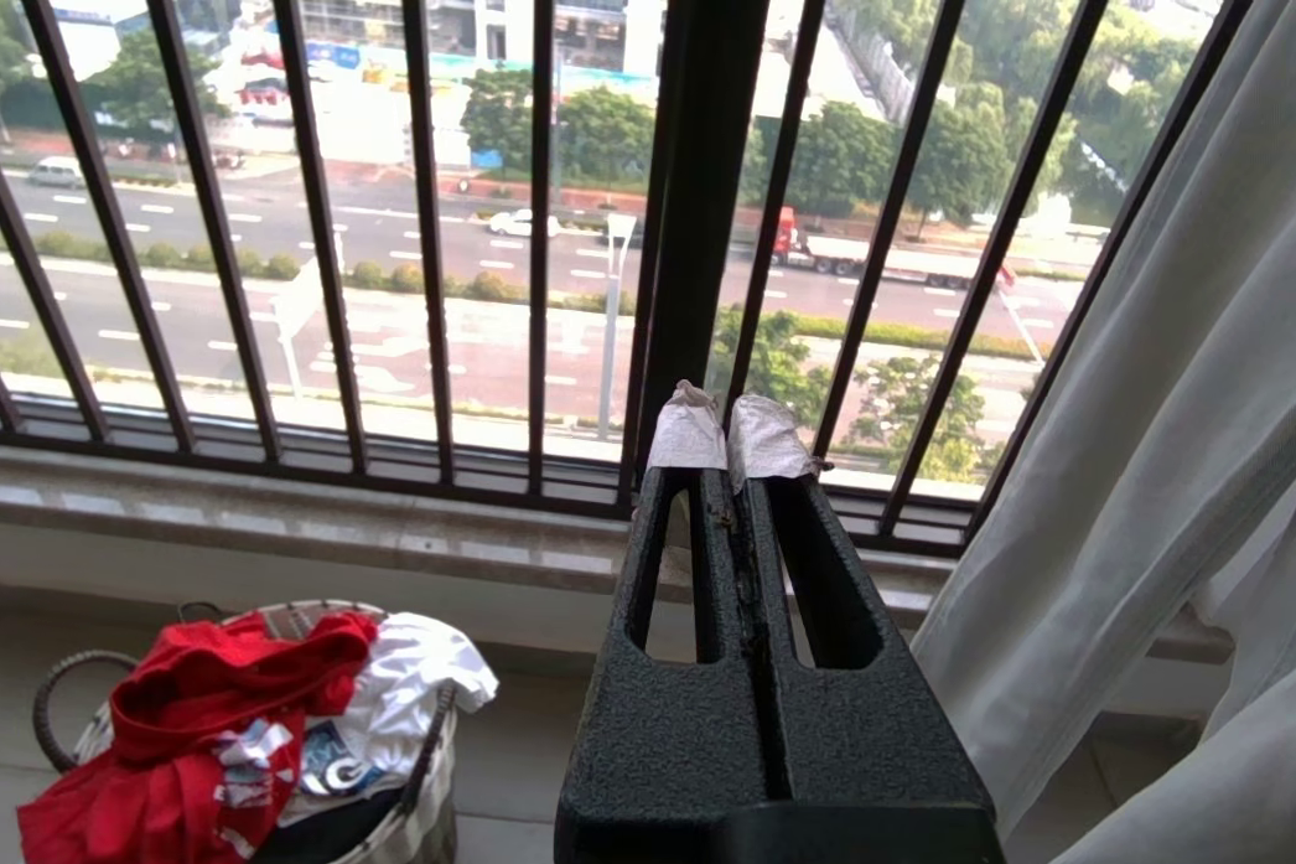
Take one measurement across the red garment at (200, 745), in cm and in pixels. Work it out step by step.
Physical size ≈ 20.3 cm
Opposite edges: (123, 683), (280, 809)
Apparent size = sqrt((280 - 123)^2 + (809 - 683)^2) = 201 px
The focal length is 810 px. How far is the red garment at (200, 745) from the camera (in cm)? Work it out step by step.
Depth = focal length * physical size / apparent size = 810 * 20.3 / 201 = 81.8 cm
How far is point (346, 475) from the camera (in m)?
1.176
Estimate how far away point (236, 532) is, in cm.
114.5
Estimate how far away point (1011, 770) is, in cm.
64.4
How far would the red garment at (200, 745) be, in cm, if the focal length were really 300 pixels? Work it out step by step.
Depth = focal length * physical size / apparent size = 300 * 20.3 / 201 = 30.3 cm
